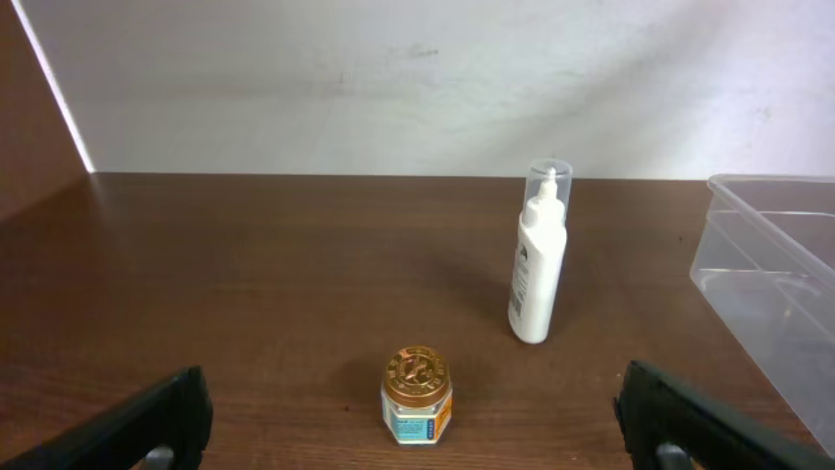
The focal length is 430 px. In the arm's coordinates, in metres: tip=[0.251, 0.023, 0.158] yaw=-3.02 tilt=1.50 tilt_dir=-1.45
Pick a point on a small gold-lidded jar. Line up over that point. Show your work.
Small gold-lidded jar: pixel (415, 391)
Where the gripper would land: below the picture
Error right in the picture ≈ -0.004 m
Error up in the picture ≈ 0.103 m
Picture right, in the arm's axes = (cos(yaw), sin(yaw)) = (cos(-3.02), sin(-3.02)) = (-0.993, -0.121)
Picture up, in the arm's axes = (-sin(yaw), cos(yaw)) = (0.121, -0.993)
Move = error right × picture right + error up × picture up = -0.004 × (-0.993, -0.121) + 0.103 × (0.121, -0.993) = (0.016, -0.102) m
Target = tip + move = (0.251, 0.023) + (0.016, -0.102) = (0.267, -0.079) m
Length of the move = √(0.016² + (-0.102)²) = 0.103 m
Already lined up (within 0.02 m)? 0.103 ≥ 0.02, so no
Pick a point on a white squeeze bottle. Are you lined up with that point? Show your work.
White squeeze bottle: pixel (540, 250)
Where the gripper would land: below the picture
Error right in the picture ≈ 0.083 m
Error up in the picture ≈ 0.185 m
Picture right, in the arm's axes = (cos(yaw), sin(yaw)) = (cos(-3.02), sin(-3.02)) = (-0.993, -0.121)
Picture up, in the arm's axes = (-sin(yaw), cos(yaw)) = (0.121, -0.993)
Move = error right × picture right + error up × picture up = 0.083 × (-0.993, -0.121) + 0.185 × (0.121, -0.993) = (-0.060, -0.194) m
Target = tip + move = (0.251, 0.023) + (-0.060, -0.194) = (0.191, -0.171) m
Length of the move = √((-0.060)² + (-0.194)²) = 0.203 m
Lined up (within 0.02 m)? 0.203 ≥ 0.02, so no
